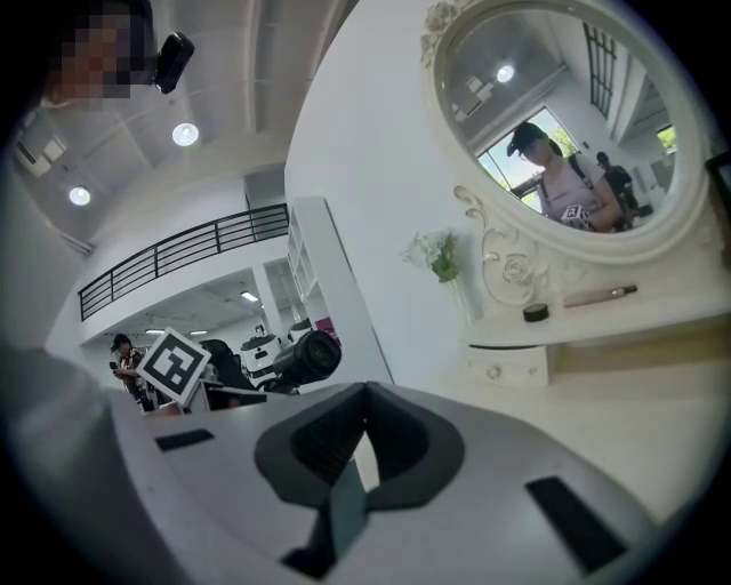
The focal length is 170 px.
**I'm trying to tell which is farther from the camera, the spot at pixel 368,224 or the spot at pixel 481,361.**
The spot at pixel 368,224.

**depth from camera for the spot at pixel 282,226
Give it in m.**
~3.36 metres.

**What's nearer the camera in this picture, the spot at pixel 232,322 or the spot at pixel 356,223?**
The spot at pixel 356,223.

**depth of the spot at pixel 259,203
Give it in m.**
~3.58 metres.

**Estimate the distance between the camera and the spot at pixel 242,201. Give it in m.**
~3.44 metres.

**If you stretched a string from the spot at pixel 259,203 straight to the spot at pixel 368,224, how long would it be? Give it in m.**
~4.23 metres.

